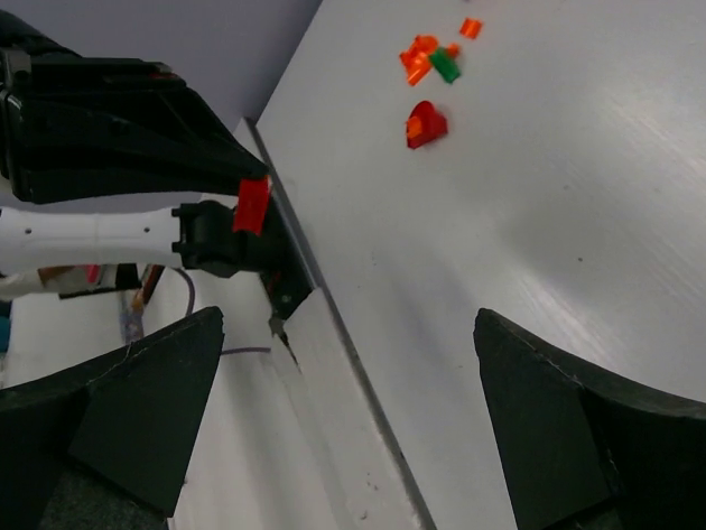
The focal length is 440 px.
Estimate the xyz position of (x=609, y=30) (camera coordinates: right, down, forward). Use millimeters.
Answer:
(198, -181, 330)

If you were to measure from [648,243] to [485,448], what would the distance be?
0.207m

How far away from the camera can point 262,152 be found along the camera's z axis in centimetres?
72.2

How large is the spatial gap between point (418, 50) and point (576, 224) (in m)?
0.264

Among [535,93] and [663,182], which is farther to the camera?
[535,93]

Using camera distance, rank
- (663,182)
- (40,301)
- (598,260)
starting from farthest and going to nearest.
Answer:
(40,301) > (598,260) > (663,182)

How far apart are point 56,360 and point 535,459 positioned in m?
2.653

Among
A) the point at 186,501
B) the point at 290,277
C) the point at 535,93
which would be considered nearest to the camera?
the point at 535,93

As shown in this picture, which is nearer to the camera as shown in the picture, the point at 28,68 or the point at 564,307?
the point at 28,68

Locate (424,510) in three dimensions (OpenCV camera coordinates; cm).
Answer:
(6.7, 23.2, 41.3)

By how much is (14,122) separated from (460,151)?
13.57 inches

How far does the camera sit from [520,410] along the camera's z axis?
0.343ft

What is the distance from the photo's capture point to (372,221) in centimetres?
51.0

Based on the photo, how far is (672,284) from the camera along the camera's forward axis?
0.282 m

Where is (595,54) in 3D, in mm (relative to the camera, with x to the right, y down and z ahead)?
(190, -165, 336)

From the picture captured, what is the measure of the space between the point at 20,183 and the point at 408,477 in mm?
394

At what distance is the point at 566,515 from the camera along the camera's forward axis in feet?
0.268

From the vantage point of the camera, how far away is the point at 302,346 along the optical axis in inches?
22.72

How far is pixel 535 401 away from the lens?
3.77 inches

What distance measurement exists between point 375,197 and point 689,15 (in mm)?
313

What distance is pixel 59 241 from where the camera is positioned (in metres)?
0.489

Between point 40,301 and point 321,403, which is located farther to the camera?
point 40,301

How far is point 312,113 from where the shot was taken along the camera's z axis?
63.6cm
